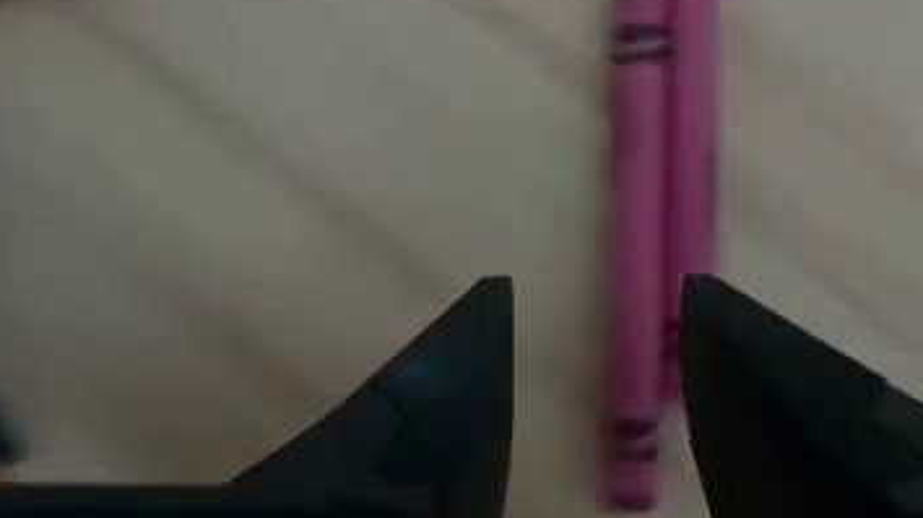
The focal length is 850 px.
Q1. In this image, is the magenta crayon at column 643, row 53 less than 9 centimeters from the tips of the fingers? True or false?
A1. True

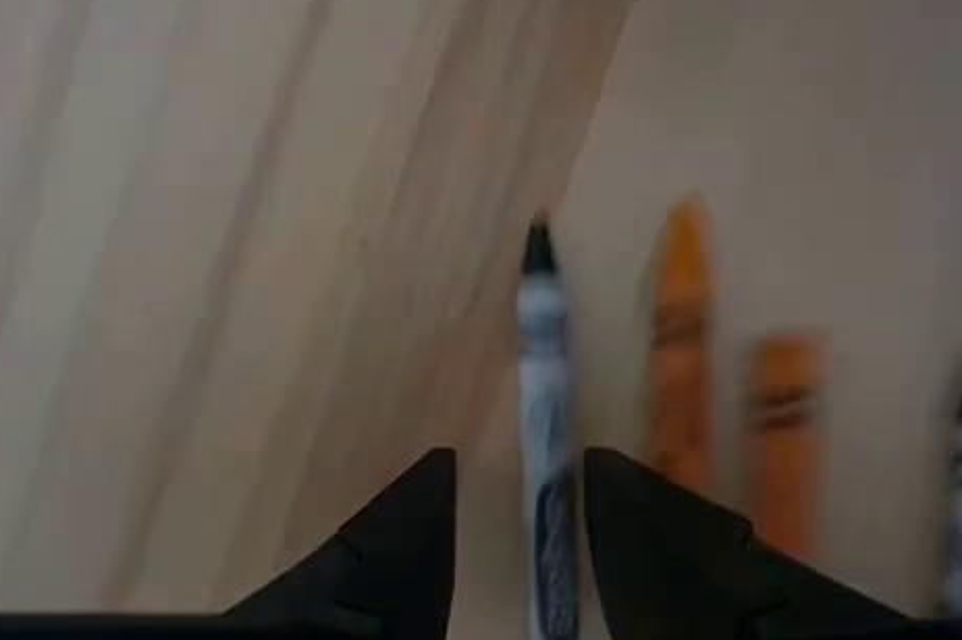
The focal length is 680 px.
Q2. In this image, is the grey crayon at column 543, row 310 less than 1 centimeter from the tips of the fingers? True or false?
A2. False

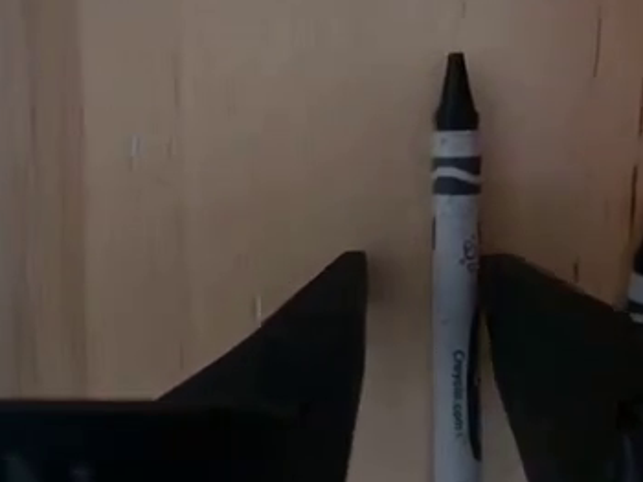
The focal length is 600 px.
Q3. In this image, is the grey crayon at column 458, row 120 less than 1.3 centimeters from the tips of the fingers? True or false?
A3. False

